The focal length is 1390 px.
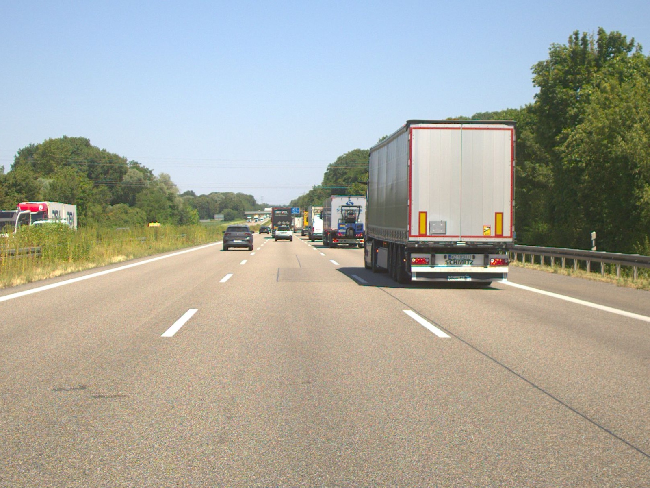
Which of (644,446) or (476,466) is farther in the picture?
(644,446)

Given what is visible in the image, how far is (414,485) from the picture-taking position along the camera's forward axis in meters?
8.11

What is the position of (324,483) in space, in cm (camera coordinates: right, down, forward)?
(0, 141, 823)

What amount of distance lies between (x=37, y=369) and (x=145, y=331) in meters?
4.90

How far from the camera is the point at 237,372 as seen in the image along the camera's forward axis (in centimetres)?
1420

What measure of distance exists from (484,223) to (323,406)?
20834mm

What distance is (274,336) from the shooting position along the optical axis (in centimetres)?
1871

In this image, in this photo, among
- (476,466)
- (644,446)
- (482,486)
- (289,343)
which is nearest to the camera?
(482,486)

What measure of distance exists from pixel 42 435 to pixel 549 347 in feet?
30.1

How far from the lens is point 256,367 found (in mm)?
14760

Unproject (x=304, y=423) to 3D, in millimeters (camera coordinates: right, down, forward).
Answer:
(-152, 1359, 10643)

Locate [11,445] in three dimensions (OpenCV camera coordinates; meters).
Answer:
(-2.13, 1.36, 9.46)

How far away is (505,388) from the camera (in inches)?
514

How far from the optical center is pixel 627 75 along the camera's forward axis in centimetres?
5806

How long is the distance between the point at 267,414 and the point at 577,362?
558cm

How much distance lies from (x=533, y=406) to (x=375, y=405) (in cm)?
133

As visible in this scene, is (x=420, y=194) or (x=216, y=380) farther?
(x=420, y=194)

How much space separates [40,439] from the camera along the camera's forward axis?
9.78 metres

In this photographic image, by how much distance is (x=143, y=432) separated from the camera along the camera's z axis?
10.0 metres

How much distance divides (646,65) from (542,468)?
51.0m

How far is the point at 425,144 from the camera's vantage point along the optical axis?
31.6 m

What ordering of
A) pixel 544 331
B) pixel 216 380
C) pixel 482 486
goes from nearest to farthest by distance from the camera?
1. pixel 482 486
2. pixel 216 380
3. pixel 544 331

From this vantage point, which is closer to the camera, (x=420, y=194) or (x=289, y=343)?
(x=289, y=343)
